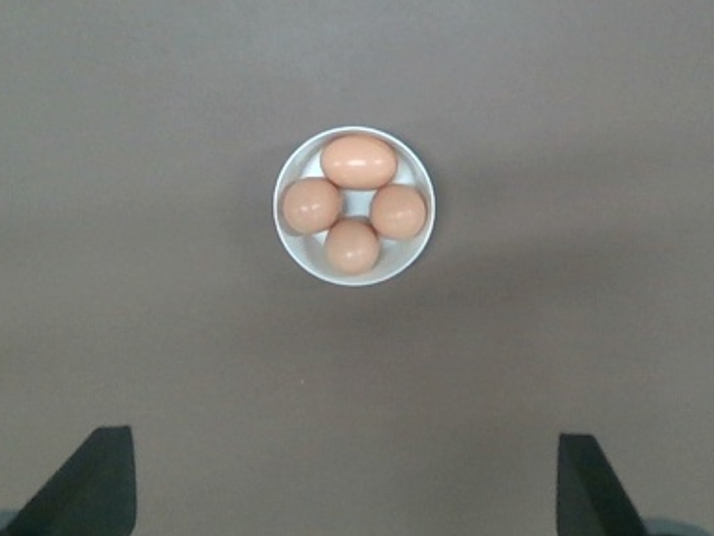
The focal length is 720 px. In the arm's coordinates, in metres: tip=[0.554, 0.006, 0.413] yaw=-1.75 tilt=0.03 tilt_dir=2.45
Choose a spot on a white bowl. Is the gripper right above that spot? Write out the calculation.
White bowl: pixel (352, 203)
Going straight down, the gripper lands at: (387, 200)
Error right in the picture ≈ -0.027 m
Error up in the picture ≈ -0.006 m
Picture right, in the arm's axes = (cos(yaw), sin(yaw)) = (cos(-1.75), sin(-1.75)) = (-0.178, -0.984)
Picture up, in the arm's axes = (-sin(yaw), cos(yaw)) = (0.984, -0.178)
Move = error right * picture right + error up * picture up = -0.027 * (-0.178, -0.984) + (-0.006) * (0.984, -0.178) = (-0.001, 0.028) m
New position = tip + move = (0.554, 0.006) + (-0.001, 0.028) = (0.553, 0.034) m
Length of the move = sqrt((-0.001)^2 + 0.028^2) = 0.028 m
Lined up (within 0.02 m)? 0.028 >= 0.02, so no
